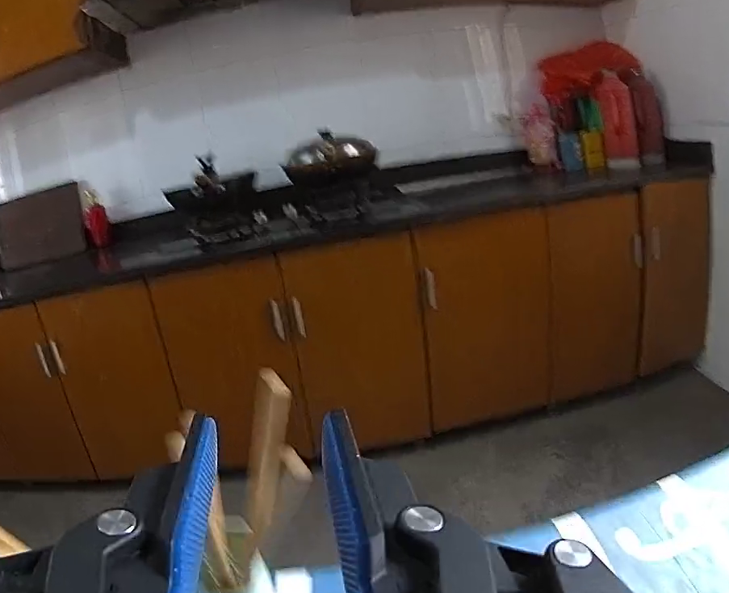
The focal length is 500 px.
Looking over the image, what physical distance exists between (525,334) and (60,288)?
4.601 feet

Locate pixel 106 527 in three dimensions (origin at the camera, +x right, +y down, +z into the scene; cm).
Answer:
(-4.1, 3.9, 6.9)

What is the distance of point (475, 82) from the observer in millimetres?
1804

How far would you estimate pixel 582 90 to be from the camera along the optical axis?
1.652m

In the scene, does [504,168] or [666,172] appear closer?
[666,172]

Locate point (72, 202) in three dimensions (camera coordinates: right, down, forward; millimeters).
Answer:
(-1116, -375, 1670)

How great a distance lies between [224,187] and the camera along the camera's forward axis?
1.404 metres

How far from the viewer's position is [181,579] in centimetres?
6.7

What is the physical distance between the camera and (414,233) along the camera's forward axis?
1353mm

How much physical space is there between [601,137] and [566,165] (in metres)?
0.179

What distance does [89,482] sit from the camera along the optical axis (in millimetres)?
1518

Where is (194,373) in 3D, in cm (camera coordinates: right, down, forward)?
(-48.9, 22.6, 138.3)

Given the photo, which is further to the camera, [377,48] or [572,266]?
[377,48]

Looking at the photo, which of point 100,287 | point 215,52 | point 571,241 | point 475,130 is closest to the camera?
point 100,287

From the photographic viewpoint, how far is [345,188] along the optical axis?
5.090 ft

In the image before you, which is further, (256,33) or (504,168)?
(504,168)

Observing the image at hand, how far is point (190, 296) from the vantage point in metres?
1.317

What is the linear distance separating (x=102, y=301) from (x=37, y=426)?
0.553 meters

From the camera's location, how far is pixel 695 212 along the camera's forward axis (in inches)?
57.06

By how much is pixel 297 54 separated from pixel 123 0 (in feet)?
2.238

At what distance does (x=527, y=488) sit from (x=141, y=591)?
143.1cm

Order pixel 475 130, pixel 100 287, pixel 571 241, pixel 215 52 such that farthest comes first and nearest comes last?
pixel 475 130 > pixel 215 52 > pixel 571 241 > pixel 100 287

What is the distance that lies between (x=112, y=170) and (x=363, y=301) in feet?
3.715
